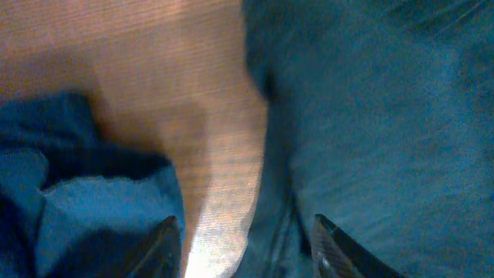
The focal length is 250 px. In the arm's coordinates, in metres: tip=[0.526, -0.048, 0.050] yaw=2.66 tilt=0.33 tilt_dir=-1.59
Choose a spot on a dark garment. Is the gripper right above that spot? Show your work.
Dark garment: pixel (371, 69)
Where the gripper would land: (260, 181)
Gap right in the picture: about 0.057 m
Gap up in the picture: about 0.064 m
Picture right, in the arm's axes = (cos(yaw), sin(yaw)) = (cos(2.66), sin(2.66)) = (-0.886, 0.463)
Picture up, in the arm's axes = (-sin(yaw), cos(yaw)) = (-0.463, -0.886)
Move = gap right * picture right + gap up * picture up = 0.057 * (-0.886, 0.463) + 0.064 * (-0.463, -0.886) = (-0.080, -0.030) m
Target = tip + move = (0.526, -0.048) + (-0.080, -0.030) = (0.446, -0.078) m
Length of the move = sqrt((-0.080)^2 + (-0.030)^2) = 0.085 m
Lined up (within 0.02 m)? 0.085 >= 0.02, so no
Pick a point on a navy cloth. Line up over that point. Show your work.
Navy cloth: pixel (89, 191)
Where the gripper would land: (260, 181)
Gap right in the picture: about -0.089 m
Gap up in the picture: about -0.001 m
Picture right, in the arm's axes = (cos(yaw), sin(yaw)) = (cos(2.66), sin(2.66)) = (-0.886, 0.463)
Picture up, in the arm's axes = (-sin(yaw), cos(yaw)) = (-0.463, -0.886)
Move = gap right * picture right + gap up * picture up = -0.089 * (-0.886, 0.463) + (-0.001) * (-0.463, -0.886) = (0.079, -0.040) m
Target = tip + move = (0.526, -0.048) + (0.079, -0.040) = (0.605, -0.088) m
Length of the move = sqrt(0.079^2 + (-0.040)^2) = 0.089 m
Lined up already (within 0.02 m)? 0.089 >= 0.02, so no
